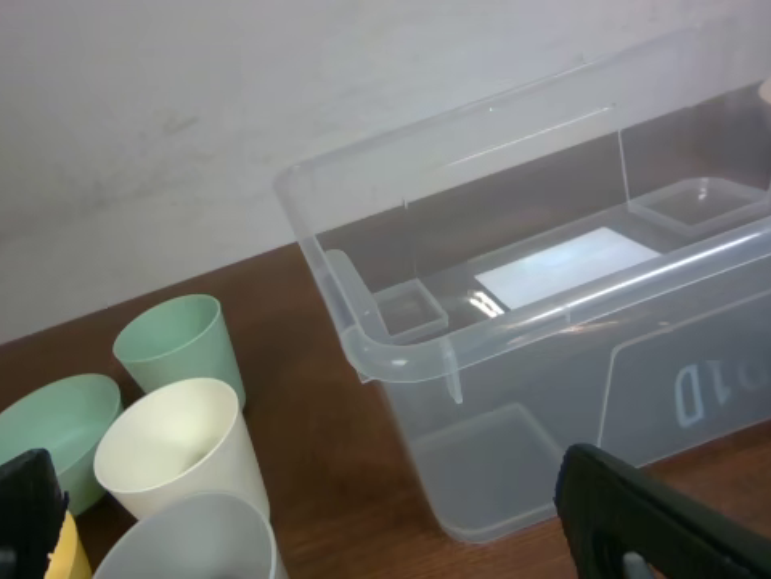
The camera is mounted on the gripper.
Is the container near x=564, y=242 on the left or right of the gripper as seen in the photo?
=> Hmm, right.
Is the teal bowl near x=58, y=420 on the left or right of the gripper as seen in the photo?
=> Hmm, left.
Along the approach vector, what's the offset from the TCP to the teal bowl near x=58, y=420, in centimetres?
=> 25.5cm along the approach axis.
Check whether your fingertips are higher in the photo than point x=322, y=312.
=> No.
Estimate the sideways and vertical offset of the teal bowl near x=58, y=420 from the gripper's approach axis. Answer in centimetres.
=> You'd move 20.5cm left and 20.3cm down.
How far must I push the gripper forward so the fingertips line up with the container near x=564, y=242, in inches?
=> 13.9in forward.
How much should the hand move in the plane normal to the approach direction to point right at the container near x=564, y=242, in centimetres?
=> Shift 21.7cm right and 8.8cm down.
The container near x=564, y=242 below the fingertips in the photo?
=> No.
